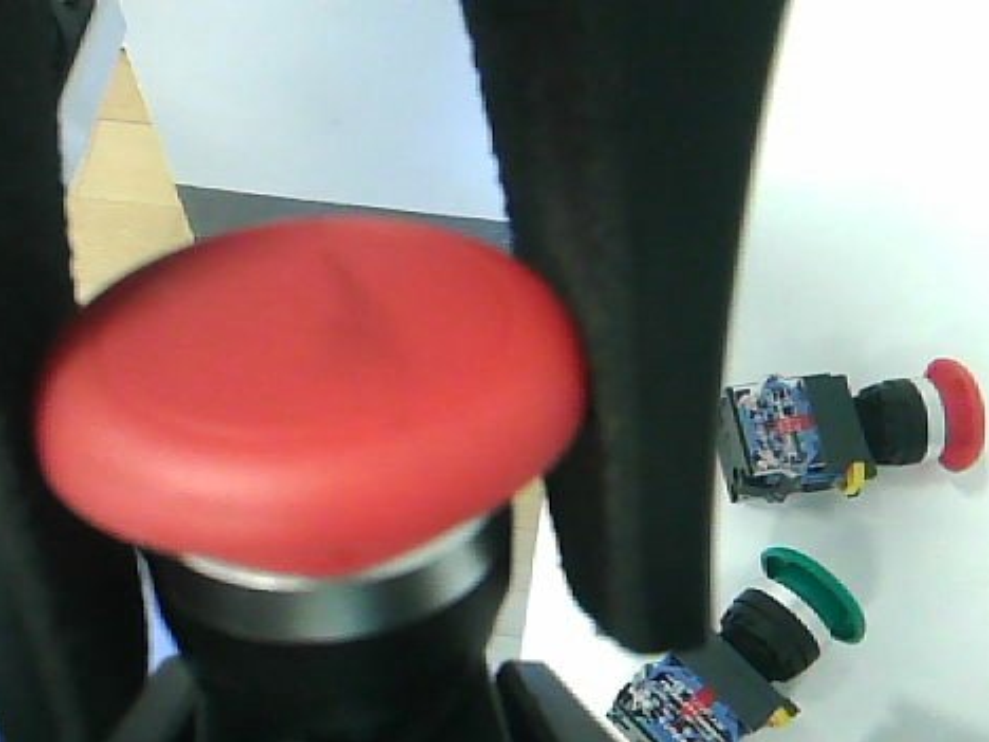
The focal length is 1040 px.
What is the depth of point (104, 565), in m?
0.084
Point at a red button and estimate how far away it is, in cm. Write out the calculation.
Position in the image: (299, 396)
Endpoints: (41, 397), (584, 397)
Span in pixels = 584 - 41 = 543 px
True span ~ 3.9 cm
Distance = focal length * true span / span in pixels = 1040 * 3.9 / 543 = 7.5 cm
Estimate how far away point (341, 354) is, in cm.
7.7
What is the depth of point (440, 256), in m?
0.085
